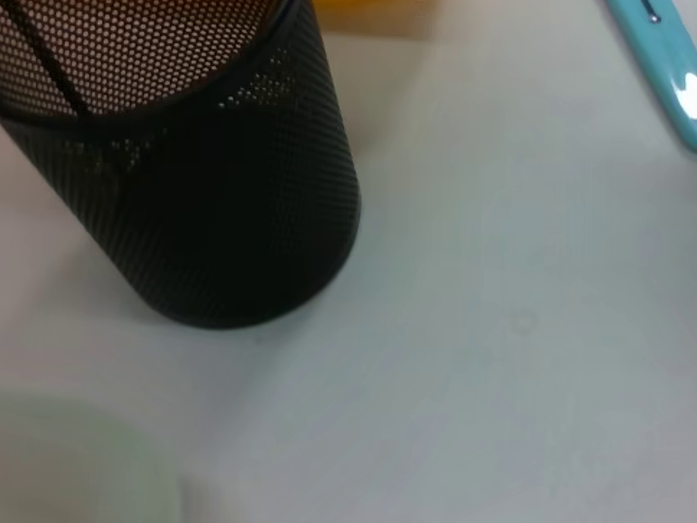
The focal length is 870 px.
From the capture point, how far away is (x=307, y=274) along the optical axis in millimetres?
255

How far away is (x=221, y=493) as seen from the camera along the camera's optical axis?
24.2 centimetres

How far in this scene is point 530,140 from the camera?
0.282 meters

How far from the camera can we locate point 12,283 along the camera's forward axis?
0.285 meters

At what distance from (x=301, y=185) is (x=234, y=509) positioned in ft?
0.293

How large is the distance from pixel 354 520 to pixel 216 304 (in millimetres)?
70

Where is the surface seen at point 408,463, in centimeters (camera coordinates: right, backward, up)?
(1.6, -23.8, -5.4)

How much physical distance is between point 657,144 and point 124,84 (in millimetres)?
163

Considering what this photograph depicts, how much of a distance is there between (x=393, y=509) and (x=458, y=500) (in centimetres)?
1.7

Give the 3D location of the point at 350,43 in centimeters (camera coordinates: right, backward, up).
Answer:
(0.1, -31.4, 7.8)

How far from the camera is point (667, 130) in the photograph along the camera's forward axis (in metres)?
0.276

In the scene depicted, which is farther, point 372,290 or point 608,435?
point 372,290

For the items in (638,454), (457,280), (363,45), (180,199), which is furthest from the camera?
(363,45)

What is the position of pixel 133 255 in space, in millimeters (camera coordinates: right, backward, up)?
(-57, -231, 2)

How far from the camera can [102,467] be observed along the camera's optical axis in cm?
21.2

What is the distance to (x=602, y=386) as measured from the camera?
24.0cm

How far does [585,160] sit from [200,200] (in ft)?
0.427

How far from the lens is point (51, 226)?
0.964 ft

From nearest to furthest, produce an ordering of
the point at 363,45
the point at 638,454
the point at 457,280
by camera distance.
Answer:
the point at 638,454 → the point at 457,280 → the point at 363,45

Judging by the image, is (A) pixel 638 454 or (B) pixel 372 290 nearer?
(A) pixel 638 454

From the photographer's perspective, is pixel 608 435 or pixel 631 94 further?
pixel 631 94

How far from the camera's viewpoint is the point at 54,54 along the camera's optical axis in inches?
9.20

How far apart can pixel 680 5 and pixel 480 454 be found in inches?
6.76
